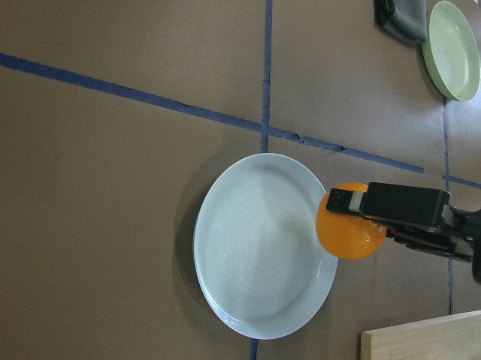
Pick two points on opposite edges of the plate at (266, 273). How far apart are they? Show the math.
Actual size ≈ 18.9 cm
Opposite edges: (247, 157), (279, 337)
Size in the image = √((279 − 247)² + (337 − 157)²) = 183 px
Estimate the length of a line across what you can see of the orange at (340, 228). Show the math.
Actual size ≈ 6.2 cm
Opposite edges: (317, 214), (374, 250)
Size in the image = √((374 − 317)² + (250 − 214)²) = 67 px
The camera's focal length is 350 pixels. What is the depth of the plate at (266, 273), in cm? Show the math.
Depth = focal length × actual size / size in the image = 350 × 18.9 / 183 = 36.1 cm
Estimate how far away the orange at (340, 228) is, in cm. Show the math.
Depth = focal length × actual size / size in the image = 350 × 6.2 / 67 = 32.4 cm
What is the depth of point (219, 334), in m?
0.341
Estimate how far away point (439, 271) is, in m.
0.569
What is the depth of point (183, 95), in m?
0.344
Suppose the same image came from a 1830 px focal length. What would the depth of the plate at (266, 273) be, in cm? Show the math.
Depth = focal length × actual size / size in the image = 1830 × 18.9 / 183 = 189.0 cm
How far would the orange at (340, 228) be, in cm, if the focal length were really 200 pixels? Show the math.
Depth = focal length × actual size / size in the image = 200 × 6.2 / 67 = 18.5 cm
